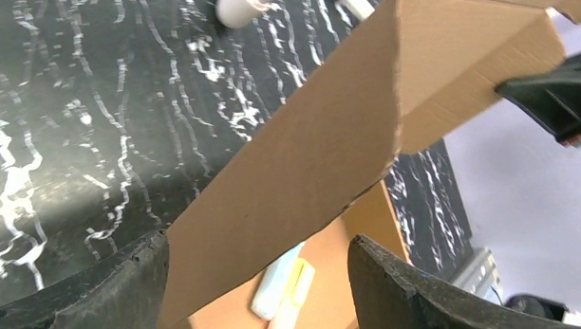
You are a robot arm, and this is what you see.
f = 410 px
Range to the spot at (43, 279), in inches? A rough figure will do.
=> ~9 inches
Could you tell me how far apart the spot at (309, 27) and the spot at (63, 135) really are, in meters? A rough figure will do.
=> ~0.35 meters
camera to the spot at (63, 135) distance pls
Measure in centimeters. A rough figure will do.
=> ~26 centimeters
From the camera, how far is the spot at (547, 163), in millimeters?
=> ~724 millimeters
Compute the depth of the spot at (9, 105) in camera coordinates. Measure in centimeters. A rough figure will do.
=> ~24 centimeters
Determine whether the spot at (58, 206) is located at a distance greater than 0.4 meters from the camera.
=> No
